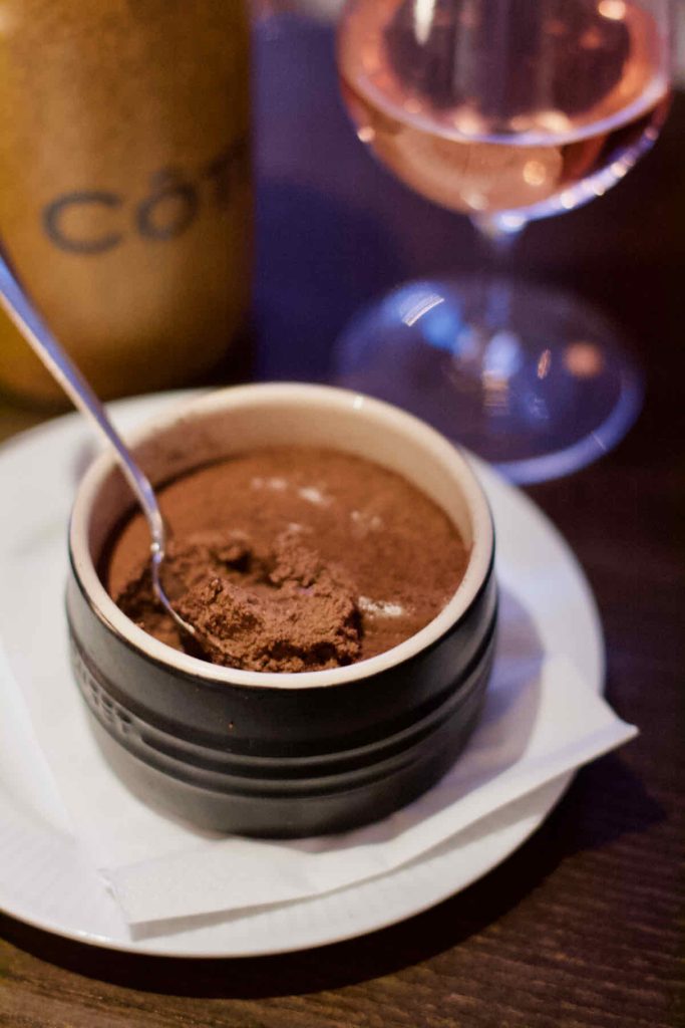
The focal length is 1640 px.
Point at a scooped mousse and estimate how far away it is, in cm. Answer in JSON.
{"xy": [292, 561], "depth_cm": 33.3}
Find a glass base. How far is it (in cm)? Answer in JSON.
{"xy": [497, 371], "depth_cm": 45.8}
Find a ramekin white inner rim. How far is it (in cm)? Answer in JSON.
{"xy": [267, 405], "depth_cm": 36.3}
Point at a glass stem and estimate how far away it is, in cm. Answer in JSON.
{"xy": [492, 321], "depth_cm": 46.8}
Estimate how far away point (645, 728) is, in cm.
36.4
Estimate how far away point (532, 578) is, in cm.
37.3
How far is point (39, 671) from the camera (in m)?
0.351
